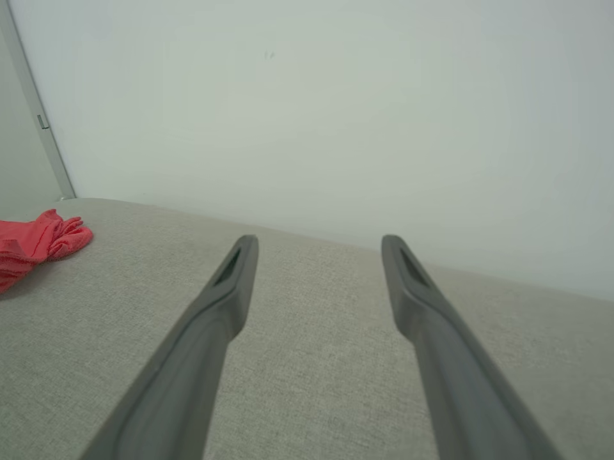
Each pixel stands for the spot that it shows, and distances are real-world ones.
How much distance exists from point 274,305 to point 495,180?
40.4 centimetres

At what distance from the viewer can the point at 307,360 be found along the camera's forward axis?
266mm

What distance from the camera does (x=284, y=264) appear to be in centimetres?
39.4

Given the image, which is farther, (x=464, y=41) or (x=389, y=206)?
(x=389, y=206)

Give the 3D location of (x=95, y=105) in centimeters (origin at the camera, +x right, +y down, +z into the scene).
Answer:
(-49.4, -29.1, 72.3)

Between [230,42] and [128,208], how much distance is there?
345 millimetres

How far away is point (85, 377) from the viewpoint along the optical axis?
0.821ft

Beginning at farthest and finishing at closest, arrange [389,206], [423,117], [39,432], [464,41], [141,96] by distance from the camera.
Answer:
[141,96] → [389,206] → [423,117] → [464,41] → [39,432]

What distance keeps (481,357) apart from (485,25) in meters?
0.50

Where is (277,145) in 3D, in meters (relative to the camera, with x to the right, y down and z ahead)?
(-0.056, -0.161, 0.596)

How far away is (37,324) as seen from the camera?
29.8cm

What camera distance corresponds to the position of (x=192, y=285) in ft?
1.15

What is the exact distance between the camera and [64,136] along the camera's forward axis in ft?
2.67

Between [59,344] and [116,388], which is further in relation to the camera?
[59,344]

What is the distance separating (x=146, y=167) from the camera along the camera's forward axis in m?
0.75

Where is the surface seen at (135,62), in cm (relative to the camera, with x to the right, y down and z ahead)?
(-35.2, -34.4, 63.2)

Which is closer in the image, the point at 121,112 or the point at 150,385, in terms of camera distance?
the point at 150,385

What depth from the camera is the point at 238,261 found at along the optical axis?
0.09 metres

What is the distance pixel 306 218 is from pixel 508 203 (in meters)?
0.36

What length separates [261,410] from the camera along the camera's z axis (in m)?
0.23

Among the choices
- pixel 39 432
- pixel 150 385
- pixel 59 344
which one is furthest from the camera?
pixel 59 344

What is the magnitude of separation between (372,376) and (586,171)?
1.486 ft

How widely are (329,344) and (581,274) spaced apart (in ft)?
1.61
